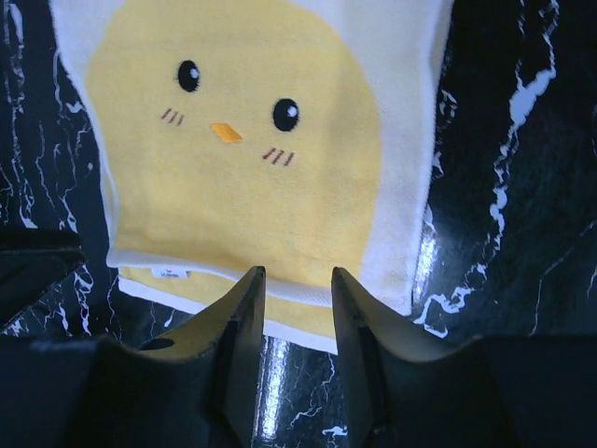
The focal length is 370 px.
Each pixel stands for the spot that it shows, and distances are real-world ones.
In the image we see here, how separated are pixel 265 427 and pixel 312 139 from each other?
0.890 feet

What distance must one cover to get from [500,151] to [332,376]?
0.204 m

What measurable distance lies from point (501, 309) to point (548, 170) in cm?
8.8

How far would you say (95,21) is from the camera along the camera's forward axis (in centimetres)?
26.1

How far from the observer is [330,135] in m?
0.219

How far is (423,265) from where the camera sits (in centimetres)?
23.4

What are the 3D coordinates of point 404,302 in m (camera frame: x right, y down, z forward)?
(0.067, 0.049, 0.241)

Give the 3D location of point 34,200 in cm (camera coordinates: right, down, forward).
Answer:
(-26.2, -2.7, 35.3)

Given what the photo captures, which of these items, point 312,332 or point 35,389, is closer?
point 35,389

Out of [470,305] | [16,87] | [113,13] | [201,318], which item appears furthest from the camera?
[16,87]

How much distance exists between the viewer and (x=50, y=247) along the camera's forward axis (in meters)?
0.253

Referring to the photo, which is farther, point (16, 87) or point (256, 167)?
point (16, 87)

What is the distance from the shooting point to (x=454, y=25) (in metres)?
0.186

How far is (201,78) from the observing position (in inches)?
9.59

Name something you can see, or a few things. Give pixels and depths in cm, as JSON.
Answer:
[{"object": "small white label", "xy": [173, 273], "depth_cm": 30.9}]

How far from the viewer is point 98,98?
283mm

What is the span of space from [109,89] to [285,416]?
0.310 m

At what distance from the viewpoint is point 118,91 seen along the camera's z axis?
0.274 m
